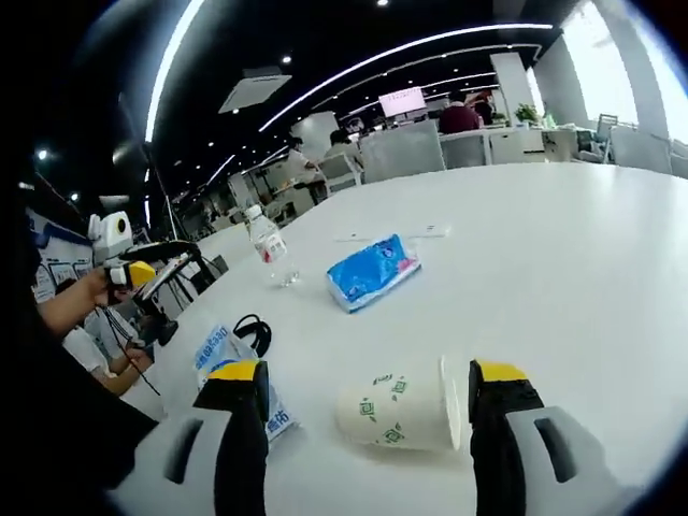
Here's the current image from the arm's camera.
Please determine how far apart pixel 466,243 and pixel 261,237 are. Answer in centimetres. 45.0 cm.
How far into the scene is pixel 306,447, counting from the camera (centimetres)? 17.1 cm.
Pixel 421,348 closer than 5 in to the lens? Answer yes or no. No.
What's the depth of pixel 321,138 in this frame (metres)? 5.252 m.
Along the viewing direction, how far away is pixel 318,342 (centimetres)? 31.2 cm.
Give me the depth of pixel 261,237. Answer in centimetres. 42.4 cm.
